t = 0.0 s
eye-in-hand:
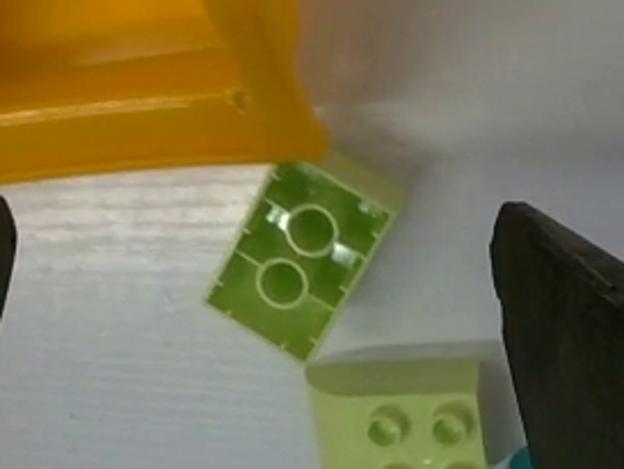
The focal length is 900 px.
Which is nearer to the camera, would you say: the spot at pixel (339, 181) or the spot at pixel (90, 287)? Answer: spot at pixel (339, 181)
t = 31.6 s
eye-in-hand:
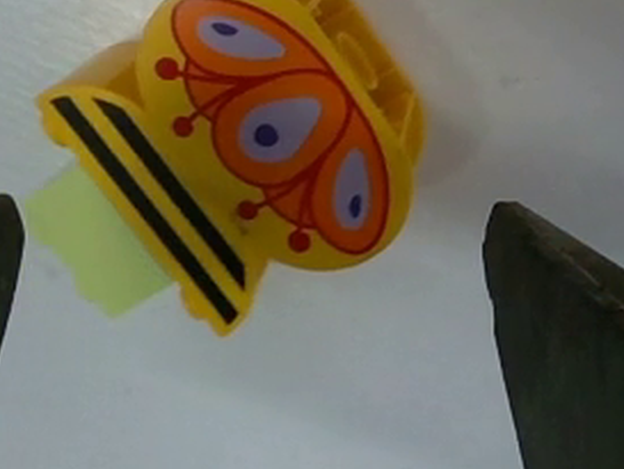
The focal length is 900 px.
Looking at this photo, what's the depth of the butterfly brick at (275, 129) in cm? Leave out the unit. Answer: 16.8
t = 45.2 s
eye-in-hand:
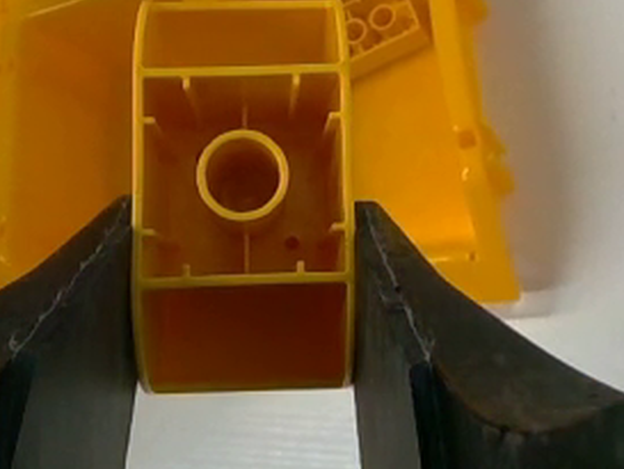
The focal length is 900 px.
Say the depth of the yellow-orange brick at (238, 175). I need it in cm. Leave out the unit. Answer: 14.1
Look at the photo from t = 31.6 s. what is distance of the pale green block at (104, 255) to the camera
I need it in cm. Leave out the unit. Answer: 19.1
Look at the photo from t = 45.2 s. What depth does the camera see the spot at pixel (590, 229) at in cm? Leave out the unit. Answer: 40.1
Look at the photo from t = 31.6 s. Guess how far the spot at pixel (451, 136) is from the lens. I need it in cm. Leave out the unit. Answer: 19.5
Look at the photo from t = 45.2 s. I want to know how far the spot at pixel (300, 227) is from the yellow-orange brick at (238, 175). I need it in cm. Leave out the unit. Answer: 1.3
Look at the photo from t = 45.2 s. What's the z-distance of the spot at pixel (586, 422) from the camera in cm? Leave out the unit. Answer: 4.3
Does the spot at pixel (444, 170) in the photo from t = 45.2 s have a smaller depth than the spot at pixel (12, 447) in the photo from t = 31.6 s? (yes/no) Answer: no
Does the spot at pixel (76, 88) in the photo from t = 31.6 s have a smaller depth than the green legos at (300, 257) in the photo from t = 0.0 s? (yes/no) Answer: yes
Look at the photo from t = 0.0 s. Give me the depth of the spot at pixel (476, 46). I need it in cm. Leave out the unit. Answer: 22.0
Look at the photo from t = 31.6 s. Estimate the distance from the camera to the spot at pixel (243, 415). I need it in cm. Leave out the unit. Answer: 24.2
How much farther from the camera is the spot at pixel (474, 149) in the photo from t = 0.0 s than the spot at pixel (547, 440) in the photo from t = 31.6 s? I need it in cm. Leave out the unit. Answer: 10.9
